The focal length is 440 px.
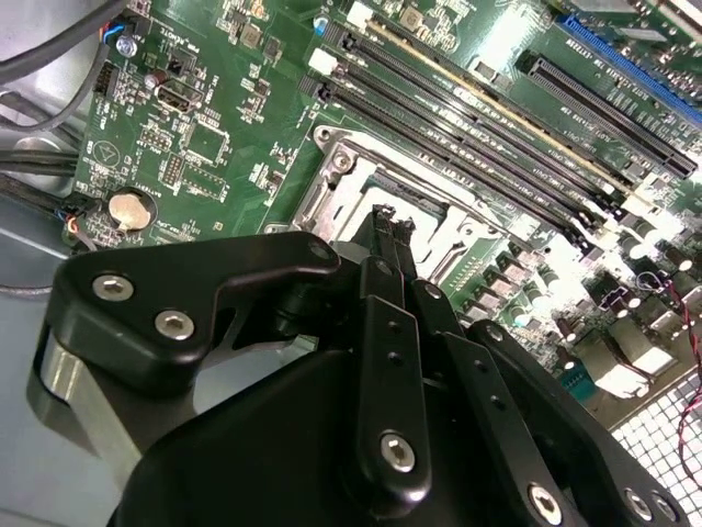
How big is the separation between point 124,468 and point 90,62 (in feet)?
0.638

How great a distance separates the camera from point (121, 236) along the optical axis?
224 mm

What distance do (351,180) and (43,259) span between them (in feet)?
0.524

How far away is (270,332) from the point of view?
11.0 centimetres

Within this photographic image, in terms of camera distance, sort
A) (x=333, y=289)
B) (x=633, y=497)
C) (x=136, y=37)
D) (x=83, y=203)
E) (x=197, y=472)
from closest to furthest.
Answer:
(x=197, y=472) < (x=633, y=497) < (x=333, y=289) < (x=136, y=37) < (x=83, y=203)

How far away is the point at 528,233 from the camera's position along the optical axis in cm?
21.6

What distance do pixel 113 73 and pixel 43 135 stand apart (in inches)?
2.61

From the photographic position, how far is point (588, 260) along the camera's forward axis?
0.222m

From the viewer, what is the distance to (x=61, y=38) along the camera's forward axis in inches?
5.52

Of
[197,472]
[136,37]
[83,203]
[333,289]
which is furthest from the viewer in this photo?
[83,203]

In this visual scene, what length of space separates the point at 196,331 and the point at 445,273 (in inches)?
6.64

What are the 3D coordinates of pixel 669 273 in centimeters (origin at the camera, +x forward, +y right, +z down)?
(22.2, 16.5, 0.7)

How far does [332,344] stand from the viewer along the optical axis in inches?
4.30

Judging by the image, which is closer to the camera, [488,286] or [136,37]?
[136,37]

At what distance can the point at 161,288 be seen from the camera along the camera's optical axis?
0.078m

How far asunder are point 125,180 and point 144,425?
174mm

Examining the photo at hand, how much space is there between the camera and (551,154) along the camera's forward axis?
19.2cm

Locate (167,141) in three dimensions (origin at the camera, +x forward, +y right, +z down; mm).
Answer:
(197, -83, -54)

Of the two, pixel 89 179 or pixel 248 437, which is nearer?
pixel 248 437

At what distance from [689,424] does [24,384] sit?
293mm

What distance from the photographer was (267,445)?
0.065 meters

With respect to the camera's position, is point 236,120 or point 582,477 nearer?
point 582,477

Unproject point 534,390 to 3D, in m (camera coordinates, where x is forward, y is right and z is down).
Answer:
(0.104, 0.044, 0.031)
